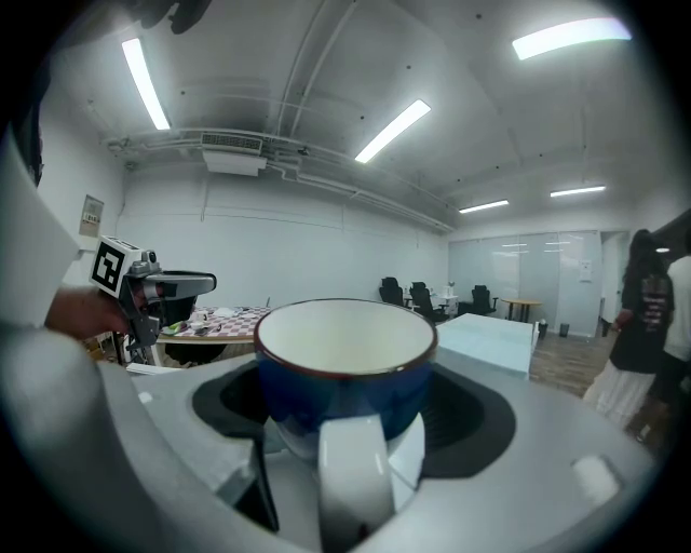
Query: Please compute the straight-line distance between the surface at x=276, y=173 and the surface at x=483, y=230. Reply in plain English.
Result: Going straight from the surface at x=276, y=173 to the surface at x=483, y=230 covers 570.9cm.
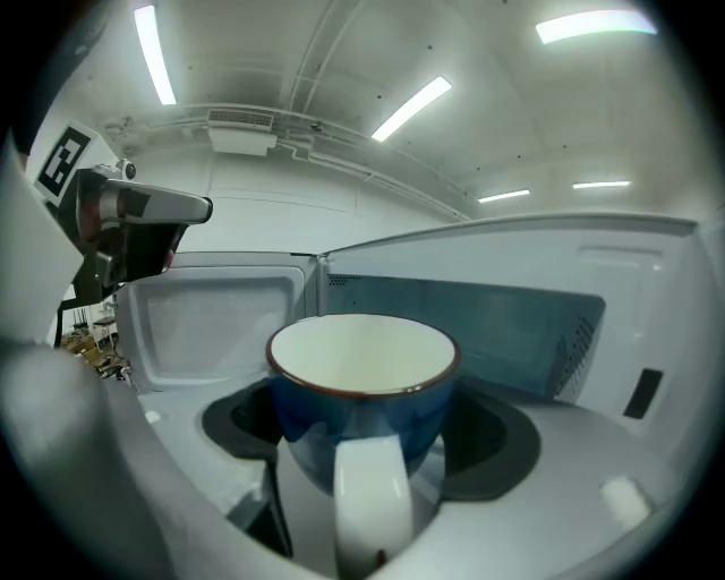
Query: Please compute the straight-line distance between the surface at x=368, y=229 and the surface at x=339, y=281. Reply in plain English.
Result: Going straight from the surface at x=368, y=229 to the surface at x=339, y=281 covers 348.6cm.
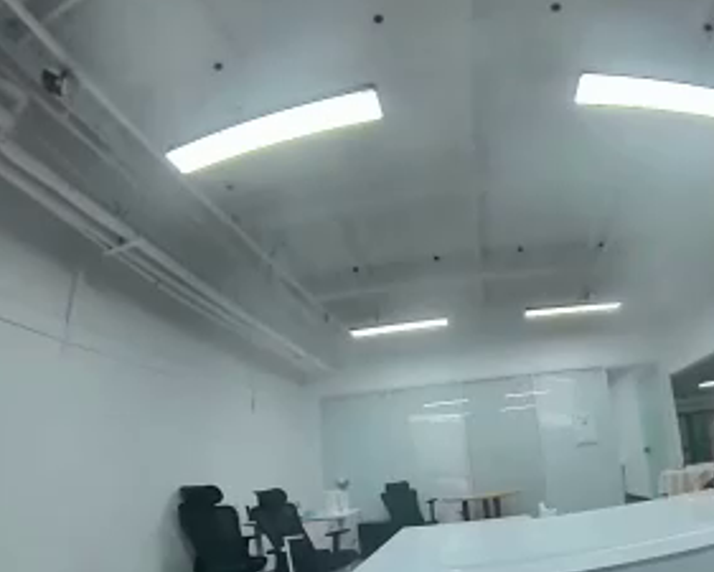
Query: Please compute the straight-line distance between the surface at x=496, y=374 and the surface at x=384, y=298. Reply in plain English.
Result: Going straight from the surface at x=496, y=374 to the surface at x=384, y=298 covers 207.9cm.
